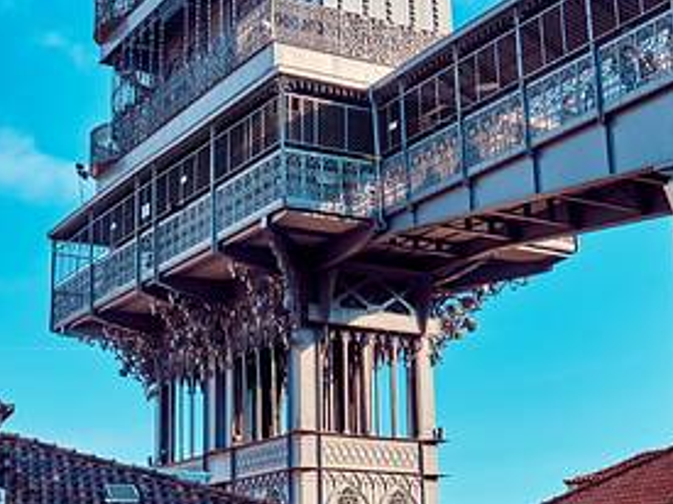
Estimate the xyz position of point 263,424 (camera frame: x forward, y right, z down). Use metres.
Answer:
(32.01, -1.74, 4.05)

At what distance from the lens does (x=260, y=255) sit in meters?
30.2

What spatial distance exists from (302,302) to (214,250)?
225 centimetres

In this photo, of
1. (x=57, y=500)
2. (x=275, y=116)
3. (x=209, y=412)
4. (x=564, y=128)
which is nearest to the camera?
(x=57, y=500)

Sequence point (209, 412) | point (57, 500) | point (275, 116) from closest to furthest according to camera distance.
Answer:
point (57, 500) < point (275, 116) < point (209, 412)

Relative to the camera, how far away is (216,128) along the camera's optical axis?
30.9 m

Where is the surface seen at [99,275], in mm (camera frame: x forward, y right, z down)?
(36141, -6356, 621)

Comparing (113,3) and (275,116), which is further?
(113,3)

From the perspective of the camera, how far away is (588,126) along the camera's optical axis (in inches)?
912

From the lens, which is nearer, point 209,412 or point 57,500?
point 57,500

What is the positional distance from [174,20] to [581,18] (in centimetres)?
1456

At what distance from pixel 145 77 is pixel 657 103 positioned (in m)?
19.1

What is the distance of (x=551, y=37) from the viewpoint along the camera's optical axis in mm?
24966

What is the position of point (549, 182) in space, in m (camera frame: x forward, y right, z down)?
(23.89, 3.62, -1.19)

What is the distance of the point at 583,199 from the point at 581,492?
426 inches

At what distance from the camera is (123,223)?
1412 inches

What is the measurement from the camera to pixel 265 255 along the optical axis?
99.2 ft

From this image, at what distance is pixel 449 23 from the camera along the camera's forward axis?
106 ft

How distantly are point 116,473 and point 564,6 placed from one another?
11160 millimetres

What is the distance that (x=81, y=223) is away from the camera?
37.7m

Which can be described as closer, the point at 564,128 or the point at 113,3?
the point at 564,128

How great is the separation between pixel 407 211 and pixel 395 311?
444 centimetres

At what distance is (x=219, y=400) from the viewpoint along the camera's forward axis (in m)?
33.6
